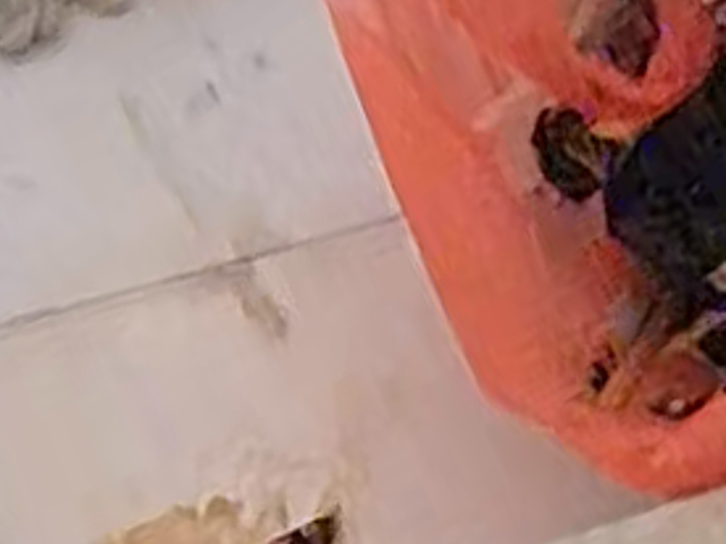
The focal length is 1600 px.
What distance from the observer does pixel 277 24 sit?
2.416 ft

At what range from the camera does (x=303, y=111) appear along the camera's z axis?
0.73 meters

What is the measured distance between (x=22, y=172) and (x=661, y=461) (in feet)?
1.28

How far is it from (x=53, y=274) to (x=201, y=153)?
0.09m

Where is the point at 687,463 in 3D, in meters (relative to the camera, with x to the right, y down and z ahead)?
(0.099, 0.058, 0.493)

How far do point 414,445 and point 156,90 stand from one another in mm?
204

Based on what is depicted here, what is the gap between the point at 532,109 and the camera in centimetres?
58.1

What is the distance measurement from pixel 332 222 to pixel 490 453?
4.99 inches

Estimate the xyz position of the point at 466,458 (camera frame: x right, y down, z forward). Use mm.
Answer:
(47, 83, 728)

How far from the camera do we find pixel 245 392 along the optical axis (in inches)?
28.95

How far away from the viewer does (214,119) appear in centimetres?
74.1

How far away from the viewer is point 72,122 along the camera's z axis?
2.502 feet

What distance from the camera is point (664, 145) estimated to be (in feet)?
1.88

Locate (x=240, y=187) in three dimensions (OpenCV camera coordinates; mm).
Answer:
(-56, -39, 735)

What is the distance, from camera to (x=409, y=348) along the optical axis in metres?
0.71

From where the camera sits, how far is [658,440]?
0.49m
